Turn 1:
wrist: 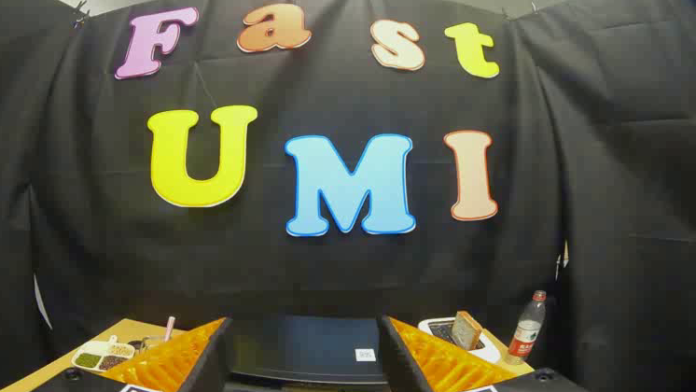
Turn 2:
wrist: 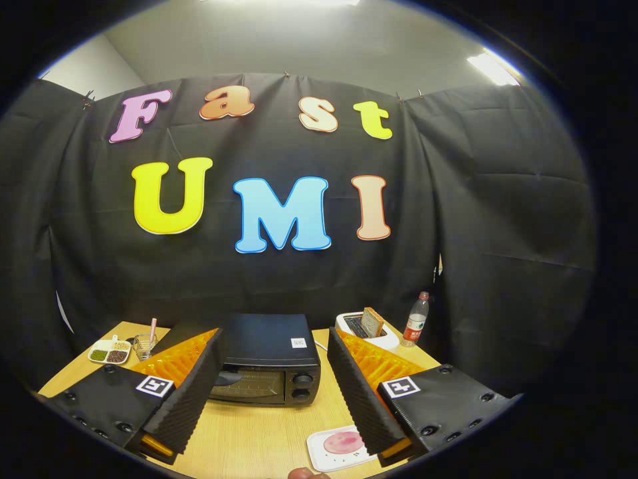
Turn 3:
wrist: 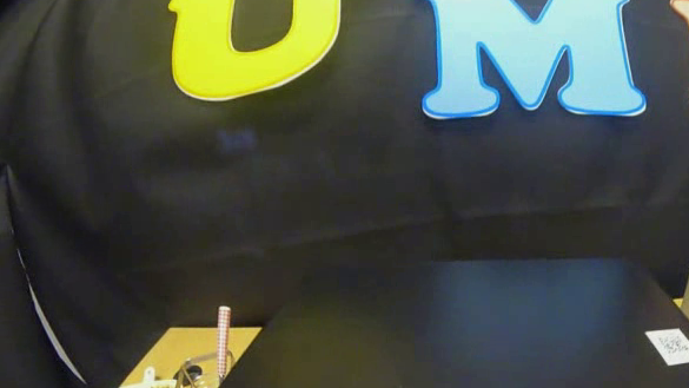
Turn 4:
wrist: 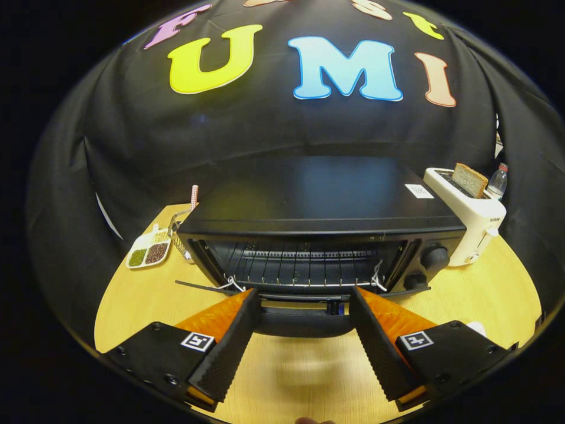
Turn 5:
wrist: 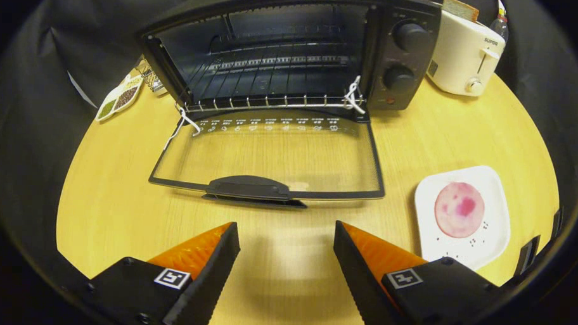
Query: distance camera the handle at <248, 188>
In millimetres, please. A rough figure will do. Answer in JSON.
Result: {"answer_mm": 191}
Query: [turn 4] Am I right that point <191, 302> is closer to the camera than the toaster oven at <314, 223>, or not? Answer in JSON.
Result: {"answer": false}
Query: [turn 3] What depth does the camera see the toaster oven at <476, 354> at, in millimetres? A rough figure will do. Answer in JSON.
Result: {"answer_mm": 192}
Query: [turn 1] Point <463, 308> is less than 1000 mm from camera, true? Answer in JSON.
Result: {"answer": true}
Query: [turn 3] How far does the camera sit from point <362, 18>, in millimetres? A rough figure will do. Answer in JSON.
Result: {"answer_mm": 490}
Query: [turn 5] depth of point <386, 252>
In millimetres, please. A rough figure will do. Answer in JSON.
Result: {"answer_mm": 98}
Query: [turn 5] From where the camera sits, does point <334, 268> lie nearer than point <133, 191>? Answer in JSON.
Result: {"answer": true}
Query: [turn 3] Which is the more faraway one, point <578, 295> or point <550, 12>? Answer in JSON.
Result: {"answer": "point <550, 12>"}
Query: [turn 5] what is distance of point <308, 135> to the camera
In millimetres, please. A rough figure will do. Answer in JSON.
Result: {"answer_mm": 255}
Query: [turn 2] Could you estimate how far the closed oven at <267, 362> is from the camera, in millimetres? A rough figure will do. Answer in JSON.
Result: {"answer_mm": 306}
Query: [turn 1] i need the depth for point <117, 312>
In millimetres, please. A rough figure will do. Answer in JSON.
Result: {"answer_mm": 615}
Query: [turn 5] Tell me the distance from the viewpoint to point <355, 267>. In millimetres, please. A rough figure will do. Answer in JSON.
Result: {"answer_mm": 98}
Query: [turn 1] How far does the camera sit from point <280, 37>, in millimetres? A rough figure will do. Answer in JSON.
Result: {"answer_mm": 686}
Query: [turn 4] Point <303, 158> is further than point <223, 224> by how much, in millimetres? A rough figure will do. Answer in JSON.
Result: {"answer_mm": 152}
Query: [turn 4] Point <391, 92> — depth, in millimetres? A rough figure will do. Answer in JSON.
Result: {"answer_mm": 400}
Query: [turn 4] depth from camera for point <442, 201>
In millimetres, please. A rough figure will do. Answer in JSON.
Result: {"answer_mm": 173}
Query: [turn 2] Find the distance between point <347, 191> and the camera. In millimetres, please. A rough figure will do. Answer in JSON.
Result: {"answer_mm": 785}
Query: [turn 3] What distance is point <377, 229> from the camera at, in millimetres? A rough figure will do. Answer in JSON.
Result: {"answer_mm": 553}
